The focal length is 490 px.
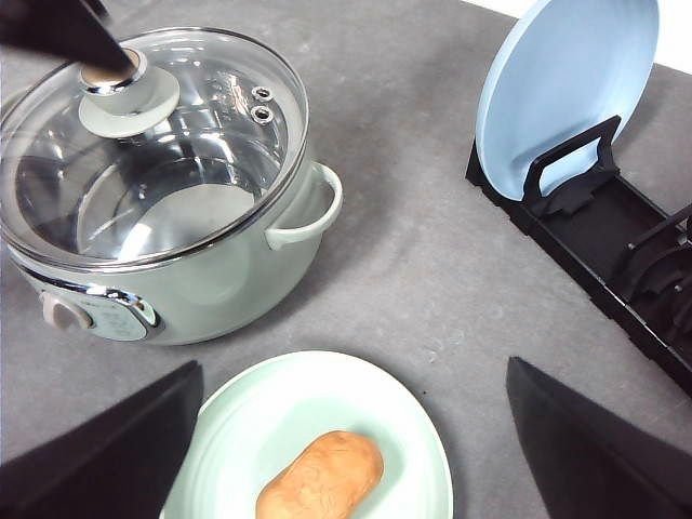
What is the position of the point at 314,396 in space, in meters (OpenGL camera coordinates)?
(-0.033, -0.111, -0.392)

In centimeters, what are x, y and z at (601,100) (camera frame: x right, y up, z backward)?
(23.5, 15.1, -46.9)

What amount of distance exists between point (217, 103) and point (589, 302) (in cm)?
37.5

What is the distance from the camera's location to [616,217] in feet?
1.55

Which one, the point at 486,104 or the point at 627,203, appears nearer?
the point at 486,104

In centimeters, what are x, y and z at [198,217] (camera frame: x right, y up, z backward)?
(-14.9, 3.8, -46.4)

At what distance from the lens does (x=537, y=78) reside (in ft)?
1.37

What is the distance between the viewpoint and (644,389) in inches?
15.51

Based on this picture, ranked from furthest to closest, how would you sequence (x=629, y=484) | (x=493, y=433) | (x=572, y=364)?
(x=572, y=364)
(x=493, y=433)
(x=629, y=484)

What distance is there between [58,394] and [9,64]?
492 mm

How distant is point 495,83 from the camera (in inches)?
14.66

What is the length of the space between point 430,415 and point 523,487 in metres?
0.08

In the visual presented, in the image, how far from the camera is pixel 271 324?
17.13 inches

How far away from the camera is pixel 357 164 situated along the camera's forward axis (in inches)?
21.02

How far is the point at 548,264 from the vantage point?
1.507 ft

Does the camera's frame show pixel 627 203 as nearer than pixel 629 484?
No

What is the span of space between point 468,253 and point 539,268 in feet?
0.21

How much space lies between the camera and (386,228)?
487mm

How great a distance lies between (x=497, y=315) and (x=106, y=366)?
340mm

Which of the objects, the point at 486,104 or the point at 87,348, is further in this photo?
the point at 87,348

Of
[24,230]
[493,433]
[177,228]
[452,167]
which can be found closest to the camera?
[24,230]

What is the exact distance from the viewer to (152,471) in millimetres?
99

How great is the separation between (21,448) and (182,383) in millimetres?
372
